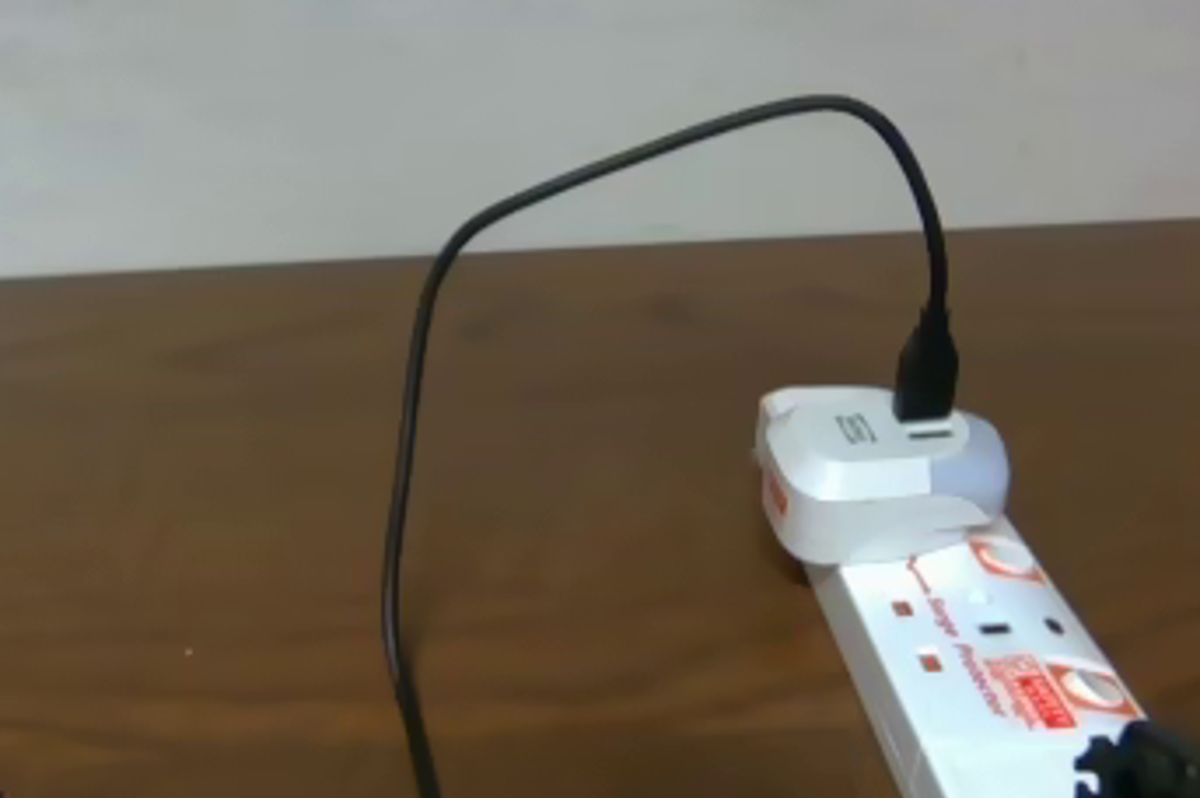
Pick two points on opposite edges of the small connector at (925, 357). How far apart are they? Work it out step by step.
Physical size ≈ 3.3 cm
Edge pixels: (925, 309), (925, 418)
Size in pixels = 418 − 309 = 109 px
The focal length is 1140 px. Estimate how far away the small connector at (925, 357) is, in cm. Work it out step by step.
Depth = focal length × physical size ÷ size in pixels = 1140 × 3.3 ÷ 109 = 34.5 cm
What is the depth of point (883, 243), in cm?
58.4
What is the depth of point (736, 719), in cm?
31.6
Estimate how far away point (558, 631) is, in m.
0.354
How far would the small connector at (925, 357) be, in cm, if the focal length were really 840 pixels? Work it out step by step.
Depth = focal length × physical size ÷ size in pixels = 840 × 3.3 ÷ 109 = 25.4 cm
